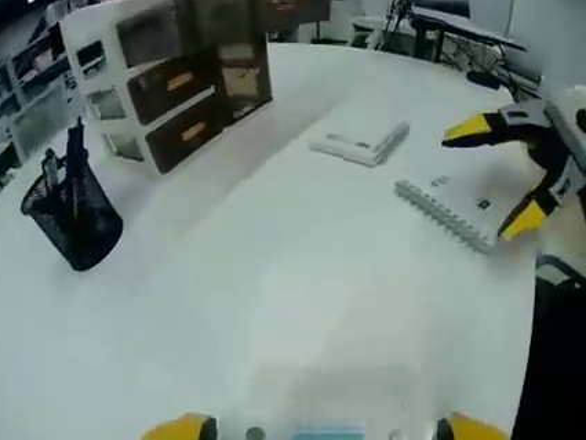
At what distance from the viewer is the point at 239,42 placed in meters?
0.338

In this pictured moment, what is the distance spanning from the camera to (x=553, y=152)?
18.8 cm

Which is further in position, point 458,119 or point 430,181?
point 458,119

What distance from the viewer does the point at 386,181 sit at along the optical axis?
291mm

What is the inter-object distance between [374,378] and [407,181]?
0.616ft

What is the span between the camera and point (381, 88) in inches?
19.46

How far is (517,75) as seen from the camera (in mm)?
2392

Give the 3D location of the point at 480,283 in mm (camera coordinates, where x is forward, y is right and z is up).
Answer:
(195, 151, -45)

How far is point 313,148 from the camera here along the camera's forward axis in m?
0.344

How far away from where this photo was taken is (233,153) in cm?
35.4

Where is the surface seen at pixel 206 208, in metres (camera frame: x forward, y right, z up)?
(0.286, -0.088, 0.014)

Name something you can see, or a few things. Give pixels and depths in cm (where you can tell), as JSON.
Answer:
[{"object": "white table", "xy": [225, 305], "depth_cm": 20.7}, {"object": "flat white booklet", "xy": [359, 142], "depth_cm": 32.5}, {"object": "white spiral notebook", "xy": [448, 204], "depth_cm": 24.3}, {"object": "black mesh pen holder", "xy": [77, 215]}, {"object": "flat white scale", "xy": [324, 437], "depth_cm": 8.8}]

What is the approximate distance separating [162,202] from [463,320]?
1.039ft

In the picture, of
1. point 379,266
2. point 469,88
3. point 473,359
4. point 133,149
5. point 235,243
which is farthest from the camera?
point 469,88

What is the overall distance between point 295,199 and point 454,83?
559 millimetres

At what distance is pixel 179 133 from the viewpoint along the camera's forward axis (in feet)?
1.065

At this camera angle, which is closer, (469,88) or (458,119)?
(458,119)

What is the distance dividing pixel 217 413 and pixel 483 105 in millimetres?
649
